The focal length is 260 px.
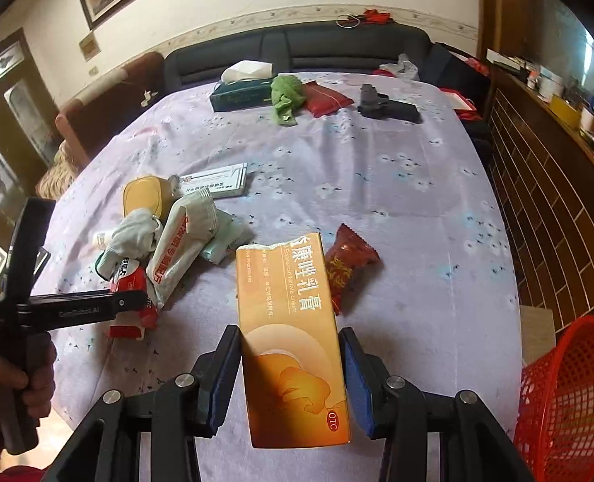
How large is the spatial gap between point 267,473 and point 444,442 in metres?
0.15

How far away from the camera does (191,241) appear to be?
0.778 ft

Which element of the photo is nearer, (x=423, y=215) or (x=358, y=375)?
(x=358, y=375)

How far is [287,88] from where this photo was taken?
422 mm

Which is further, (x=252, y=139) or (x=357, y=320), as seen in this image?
(x=252, y=139)

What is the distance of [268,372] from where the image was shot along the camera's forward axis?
0.326 ft

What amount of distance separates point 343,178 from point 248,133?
8.23 inches

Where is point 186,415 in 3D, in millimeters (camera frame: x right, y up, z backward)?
(-35, -54, -60)

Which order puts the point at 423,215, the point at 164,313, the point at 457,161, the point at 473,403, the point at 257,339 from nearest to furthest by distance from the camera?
the point at 473,403 < the point at 257,339 < the point at 164,313 < the point at 423,215 < the point at 457,161

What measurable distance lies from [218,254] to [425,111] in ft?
1.53

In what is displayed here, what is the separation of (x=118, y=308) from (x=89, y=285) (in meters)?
0.17

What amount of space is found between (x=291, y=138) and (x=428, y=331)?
0.33 metres

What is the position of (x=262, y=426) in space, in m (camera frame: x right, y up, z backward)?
(-0.014, -0.080, -0.088)

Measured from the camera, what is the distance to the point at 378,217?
0.884 feet

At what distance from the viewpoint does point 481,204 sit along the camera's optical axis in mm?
262

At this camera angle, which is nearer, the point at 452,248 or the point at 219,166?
the point at 452,248

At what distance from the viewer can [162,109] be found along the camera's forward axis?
625 millimetres

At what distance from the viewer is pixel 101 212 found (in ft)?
1.16

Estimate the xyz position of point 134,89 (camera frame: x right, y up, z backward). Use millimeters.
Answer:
(-1156, 1151, -1339)

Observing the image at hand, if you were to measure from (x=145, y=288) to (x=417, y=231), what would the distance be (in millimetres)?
290

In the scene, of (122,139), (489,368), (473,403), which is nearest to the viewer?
(473,403)

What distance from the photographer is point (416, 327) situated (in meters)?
0.19

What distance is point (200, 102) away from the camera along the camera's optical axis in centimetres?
57.6
